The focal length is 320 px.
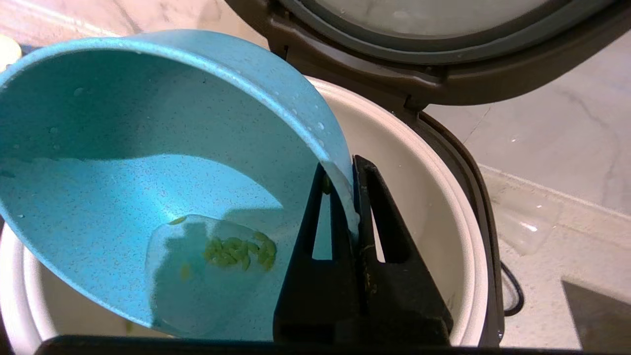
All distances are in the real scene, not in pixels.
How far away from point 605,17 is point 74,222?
10.03 inches

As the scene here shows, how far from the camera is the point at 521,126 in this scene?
378 millimetres

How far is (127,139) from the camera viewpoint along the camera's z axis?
12.5 centimetres

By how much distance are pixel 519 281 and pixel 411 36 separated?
0.319 meters

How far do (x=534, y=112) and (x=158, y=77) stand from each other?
15.75 inches

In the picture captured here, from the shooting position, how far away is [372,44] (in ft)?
0.757

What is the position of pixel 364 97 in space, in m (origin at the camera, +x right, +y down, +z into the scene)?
(0.036, -0.062, 0.245)

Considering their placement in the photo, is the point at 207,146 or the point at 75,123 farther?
the point at 207,146

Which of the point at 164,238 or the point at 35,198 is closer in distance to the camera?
the point at 35,198

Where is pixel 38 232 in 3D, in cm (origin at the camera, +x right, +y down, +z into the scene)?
(-8.9, 1.8, 9.9)

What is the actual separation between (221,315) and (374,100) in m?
0.199

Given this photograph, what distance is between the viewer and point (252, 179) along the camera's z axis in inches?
5.92

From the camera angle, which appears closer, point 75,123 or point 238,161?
point 75,123

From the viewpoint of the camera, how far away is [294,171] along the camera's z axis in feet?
0.476

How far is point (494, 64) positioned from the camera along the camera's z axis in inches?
8.02

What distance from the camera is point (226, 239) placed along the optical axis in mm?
156

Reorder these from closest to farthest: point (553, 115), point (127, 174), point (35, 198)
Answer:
point (35, 198), point (127, 174), point (553, 115)

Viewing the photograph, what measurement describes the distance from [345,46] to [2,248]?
0.225 metres

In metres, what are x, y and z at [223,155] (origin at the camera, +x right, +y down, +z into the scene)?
(-0.043, -0.010, 0.144)

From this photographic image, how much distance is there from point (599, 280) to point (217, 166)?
0.500m

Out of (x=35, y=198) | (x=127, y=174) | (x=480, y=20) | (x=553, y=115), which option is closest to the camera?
(x=35, y=198)

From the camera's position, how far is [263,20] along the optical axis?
0.250 m

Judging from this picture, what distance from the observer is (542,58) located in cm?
18.5
